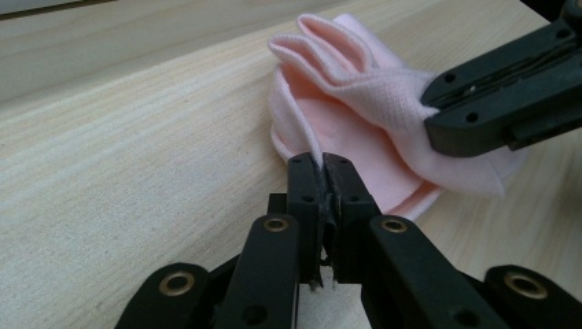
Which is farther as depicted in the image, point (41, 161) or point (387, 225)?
point (41, 161)

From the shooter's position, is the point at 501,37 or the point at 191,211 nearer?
the point at 191,211

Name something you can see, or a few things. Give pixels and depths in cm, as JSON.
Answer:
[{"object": "sock", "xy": [350, 117], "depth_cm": 11.1}]

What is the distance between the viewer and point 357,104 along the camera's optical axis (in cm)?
9.9

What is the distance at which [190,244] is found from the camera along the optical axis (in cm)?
9.5

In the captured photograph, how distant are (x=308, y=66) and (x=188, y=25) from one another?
0.08m

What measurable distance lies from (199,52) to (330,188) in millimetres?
95

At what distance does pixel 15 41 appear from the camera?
0.11 m

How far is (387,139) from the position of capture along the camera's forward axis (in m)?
0.11

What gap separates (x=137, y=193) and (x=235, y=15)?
0.11 meters

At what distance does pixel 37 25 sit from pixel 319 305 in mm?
151

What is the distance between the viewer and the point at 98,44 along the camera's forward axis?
122mm

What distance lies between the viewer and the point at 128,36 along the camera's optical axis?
129 millimetres

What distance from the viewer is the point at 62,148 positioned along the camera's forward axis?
0.319ft

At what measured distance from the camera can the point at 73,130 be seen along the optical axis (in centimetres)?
10.1

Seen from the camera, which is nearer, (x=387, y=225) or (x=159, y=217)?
(x=387, y=225)

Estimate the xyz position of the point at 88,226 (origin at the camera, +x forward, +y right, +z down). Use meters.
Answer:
(0.088, -0.061, 0.019)

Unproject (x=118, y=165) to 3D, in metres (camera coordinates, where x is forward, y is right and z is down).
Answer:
(0.100, -0.058, 0.000)
